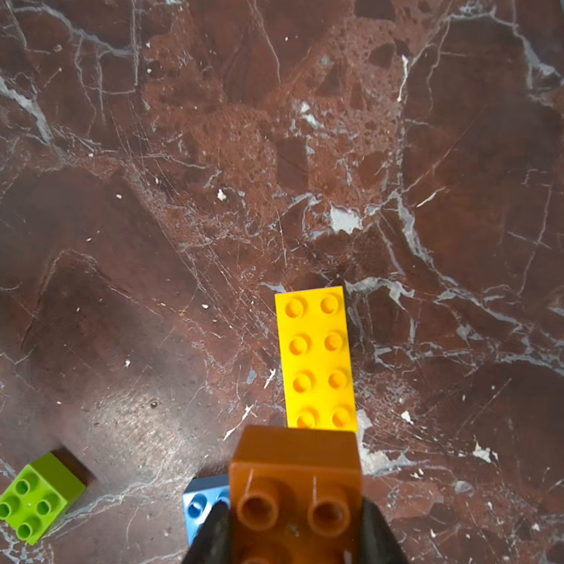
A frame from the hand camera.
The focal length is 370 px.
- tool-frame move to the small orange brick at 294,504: Right by 0.0 cm, up by 1.0 cm, back by 0.4 cm
